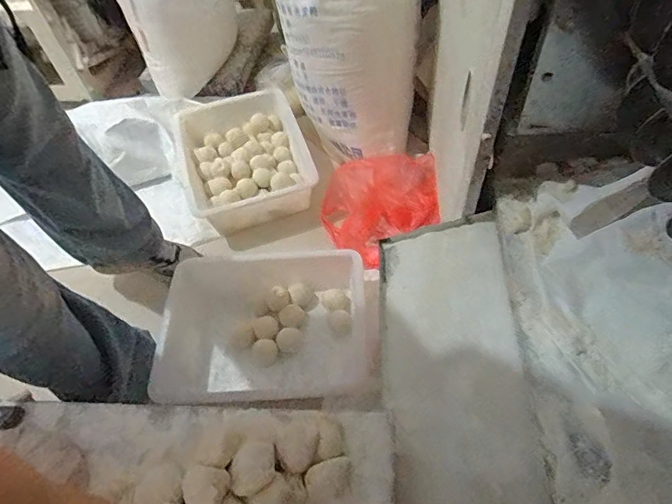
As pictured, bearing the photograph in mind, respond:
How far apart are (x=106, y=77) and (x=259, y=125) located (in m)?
0.514

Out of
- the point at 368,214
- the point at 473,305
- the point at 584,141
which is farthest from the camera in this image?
the point at 368,214

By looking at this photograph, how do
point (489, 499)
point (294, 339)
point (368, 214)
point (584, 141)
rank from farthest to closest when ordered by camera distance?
point (368, 214), point (294, 339), point (584, 141), point (489, 499)

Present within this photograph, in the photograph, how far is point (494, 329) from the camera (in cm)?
63.5

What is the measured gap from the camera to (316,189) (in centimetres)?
120.2

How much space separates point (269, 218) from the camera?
1.176m

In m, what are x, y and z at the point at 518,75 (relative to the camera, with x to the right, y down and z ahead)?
(0.240, -0.231, 0.570)

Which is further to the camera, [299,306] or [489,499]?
[299,306]

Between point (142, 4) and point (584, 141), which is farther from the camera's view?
point (142, 4)

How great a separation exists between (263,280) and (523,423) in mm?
680

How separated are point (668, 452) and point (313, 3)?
975 mm

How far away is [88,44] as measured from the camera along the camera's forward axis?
1.371m

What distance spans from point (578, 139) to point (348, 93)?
2.068 ft

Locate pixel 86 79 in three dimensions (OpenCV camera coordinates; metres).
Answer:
(-0.749, -0.521, 1.384)

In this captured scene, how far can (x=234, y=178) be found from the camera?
3.940 feet

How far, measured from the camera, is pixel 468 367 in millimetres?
624

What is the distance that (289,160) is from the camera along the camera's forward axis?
124.6 cm

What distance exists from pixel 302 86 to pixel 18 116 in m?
0.698

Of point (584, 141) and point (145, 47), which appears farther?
point (145, 47)

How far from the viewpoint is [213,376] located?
3.156 ft

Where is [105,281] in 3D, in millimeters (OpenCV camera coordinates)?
(-561, 72, 1117)

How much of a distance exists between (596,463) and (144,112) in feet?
4.079

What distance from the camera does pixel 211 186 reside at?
1.199 m
